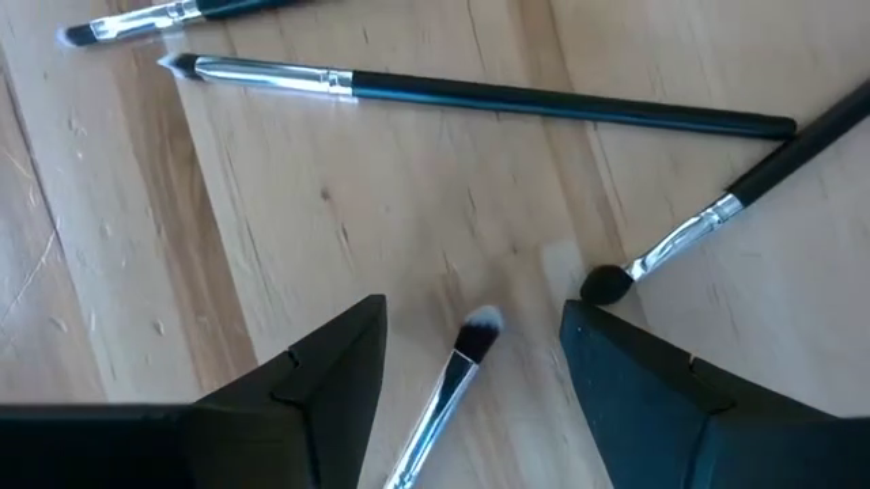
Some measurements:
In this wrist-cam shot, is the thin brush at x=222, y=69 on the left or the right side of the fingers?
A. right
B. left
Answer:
B
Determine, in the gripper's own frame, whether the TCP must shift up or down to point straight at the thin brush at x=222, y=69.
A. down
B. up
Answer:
B
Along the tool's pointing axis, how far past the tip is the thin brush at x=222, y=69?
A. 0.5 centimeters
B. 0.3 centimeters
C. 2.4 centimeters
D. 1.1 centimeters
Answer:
C
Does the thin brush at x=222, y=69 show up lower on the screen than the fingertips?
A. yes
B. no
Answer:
B
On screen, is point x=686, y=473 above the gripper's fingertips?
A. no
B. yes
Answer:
A
